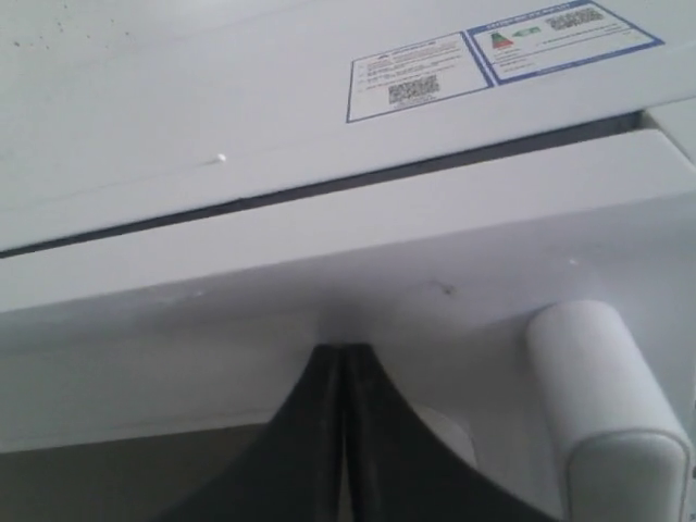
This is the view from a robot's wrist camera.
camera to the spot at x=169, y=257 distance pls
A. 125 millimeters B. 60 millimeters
A.
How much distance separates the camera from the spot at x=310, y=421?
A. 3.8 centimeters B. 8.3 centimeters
B.
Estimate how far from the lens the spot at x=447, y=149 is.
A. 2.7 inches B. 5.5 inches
B.
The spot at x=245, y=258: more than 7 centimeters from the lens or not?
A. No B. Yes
B.
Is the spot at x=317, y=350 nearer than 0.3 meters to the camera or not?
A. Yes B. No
A.
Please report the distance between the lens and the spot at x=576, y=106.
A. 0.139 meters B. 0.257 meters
A.
